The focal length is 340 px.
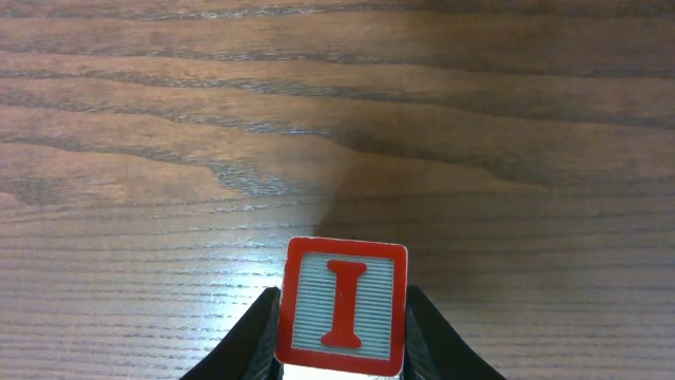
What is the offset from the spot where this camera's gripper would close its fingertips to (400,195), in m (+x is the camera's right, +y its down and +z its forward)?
(0.022, -0.032, 0.018)

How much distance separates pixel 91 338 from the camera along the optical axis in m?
0.129

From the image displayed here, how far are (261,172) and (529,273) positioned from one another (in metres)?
0.095

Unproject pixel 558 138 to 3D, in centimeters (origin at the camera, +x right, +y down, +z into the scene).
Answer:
(7.0, -1.6, 10.6)

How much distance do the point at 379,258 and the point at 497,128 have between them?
60 millimetres

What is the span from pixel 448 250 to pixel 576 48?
74 mm

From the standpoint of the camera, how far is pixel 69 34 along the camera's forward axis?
0.411 ft

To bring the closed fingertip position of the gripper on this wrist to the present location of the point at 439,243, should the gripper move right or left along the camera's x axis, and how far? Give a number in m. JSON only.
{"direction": "right", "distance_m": 0.035}

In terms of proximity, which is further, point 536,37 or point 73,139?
point 73,139

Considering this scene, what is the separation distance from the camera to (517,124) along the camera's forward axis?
108 mm

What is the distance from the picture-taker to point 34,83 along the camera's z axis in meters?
0.128

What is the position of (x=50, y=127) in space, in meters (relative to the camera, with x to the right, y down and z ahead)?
(-0.107, -0.023, 0.128)

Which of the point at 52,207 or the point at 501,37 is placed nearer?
the point at 501,37

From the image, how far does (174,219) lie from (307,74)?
0.229ft

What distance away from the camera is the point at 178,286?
0.124 meters

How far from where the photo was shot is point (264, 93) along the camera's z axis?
0.117 metres

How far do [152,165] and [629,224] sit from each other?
16.0 cm

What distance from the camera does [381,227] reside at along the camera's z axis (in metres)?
0.114

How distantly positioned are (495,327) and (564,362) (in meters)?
0.024

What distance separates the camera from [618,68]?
10.3 cm

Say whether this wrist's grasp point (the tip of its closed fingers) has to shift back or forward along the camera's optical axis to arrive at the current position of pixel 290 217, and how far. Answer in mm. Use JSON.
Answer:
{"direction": "forward", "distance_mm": 23}

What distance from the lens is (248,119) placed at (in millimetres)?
118

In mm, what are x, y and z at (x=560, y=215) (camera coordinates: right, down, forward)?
(72, 9, 107)

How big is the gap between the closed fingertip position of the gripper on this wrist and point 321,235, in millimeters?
29
